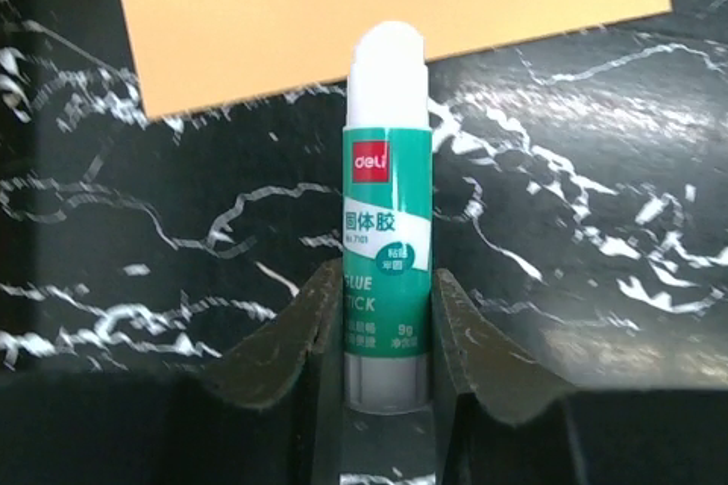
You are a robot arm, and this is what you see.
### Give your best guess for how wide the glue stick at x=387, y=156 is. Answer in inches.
0.7

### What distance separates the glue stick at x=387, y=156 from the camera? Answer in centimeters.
12.1

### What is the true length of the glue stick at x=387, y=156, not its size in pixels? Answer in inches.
3.2

